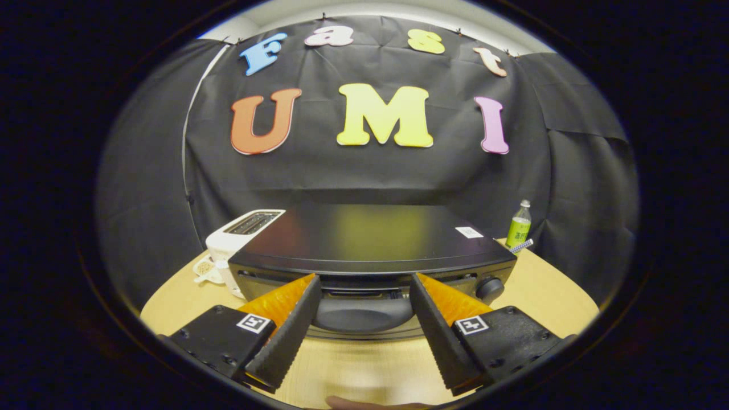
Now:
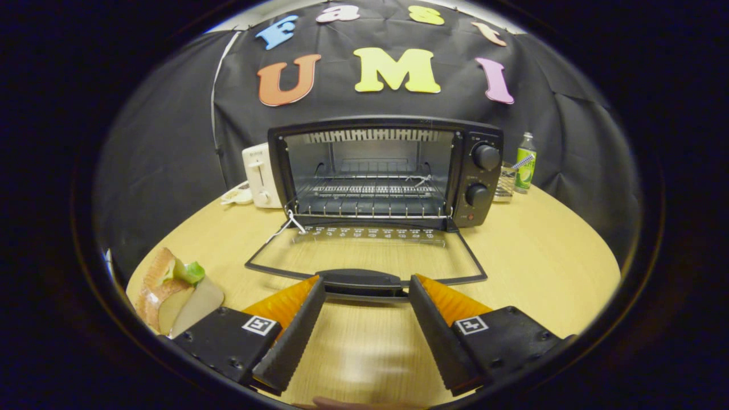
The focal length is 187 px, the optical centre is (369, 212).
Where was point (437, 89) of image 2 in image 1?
[429, 142]
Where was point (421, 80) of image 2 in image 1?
[413, 130]
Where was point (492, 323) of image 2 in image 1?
on the gripper
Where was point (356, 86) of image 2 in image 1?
[338, 137]
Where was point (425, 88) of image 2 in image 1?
[416, 141]
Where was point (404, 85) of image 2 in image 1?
[393, 137]
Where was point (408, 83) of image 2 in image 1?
[398, 135]
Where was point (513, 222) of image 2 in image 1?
hidden
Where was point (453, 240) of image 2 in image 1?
hidden
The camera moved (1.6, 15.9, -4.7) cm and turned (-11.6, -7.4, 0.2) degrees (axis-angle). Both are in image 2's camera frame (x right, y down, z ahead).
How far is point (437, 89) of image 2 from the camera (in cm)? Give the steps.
Same point in image 1: (429, 142)
Lens distortion: too large to triangulate
Depth by eye ≈ 54.3 cm
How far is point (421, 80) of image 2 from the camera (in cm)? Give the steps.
Same point in image 1: (413, 130)
Lens distortion: too large to triangulate
Depth by eye ≈ 53.5 cm
